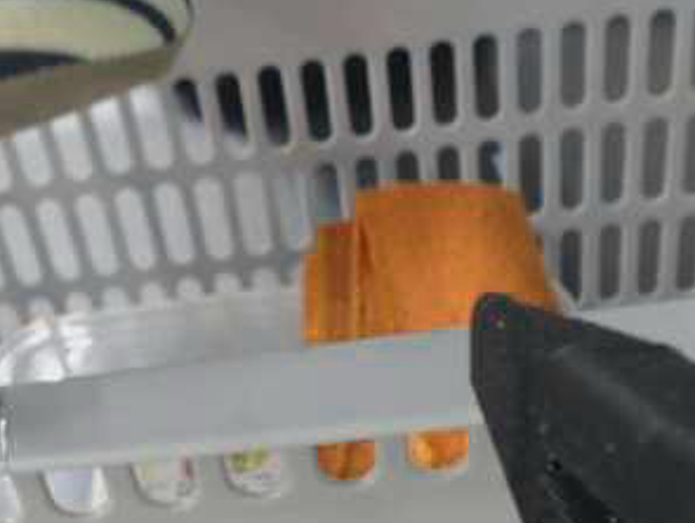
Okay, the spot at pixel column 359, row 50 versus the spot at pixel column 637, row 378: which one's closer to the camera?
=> the spot at pixel column 637, row 378
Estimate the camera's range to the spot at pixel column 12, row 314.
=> 53.9 centimeters
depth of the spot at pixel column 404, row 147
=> 50.7 centimeters
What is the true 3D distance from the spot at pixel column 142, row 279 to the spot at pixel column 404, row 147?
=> 10.6 centimeters
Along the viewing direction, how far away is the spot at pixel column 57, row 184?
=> 50.6 centimeters
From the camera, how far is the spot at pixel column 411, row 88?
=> 51.5 centimeters
